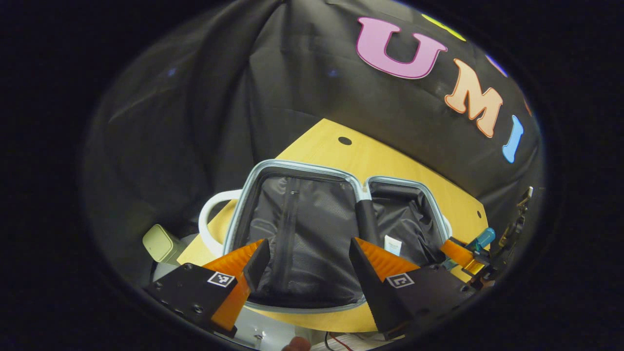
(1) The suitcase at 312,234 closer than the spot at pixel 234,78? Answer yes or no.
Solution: yes
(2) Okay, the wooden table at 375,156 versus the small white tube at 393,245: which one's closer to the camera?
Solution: the small white tube
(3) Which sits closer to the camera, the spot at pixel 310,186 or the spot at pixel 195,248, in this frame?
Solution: the spot at pixel 195,248
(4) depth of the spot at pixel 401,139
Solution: 55.8cm
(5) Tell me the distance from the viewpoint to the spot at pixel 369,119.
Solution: 56.0cm
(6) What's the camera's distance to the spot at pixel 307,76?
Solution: 50.5cm
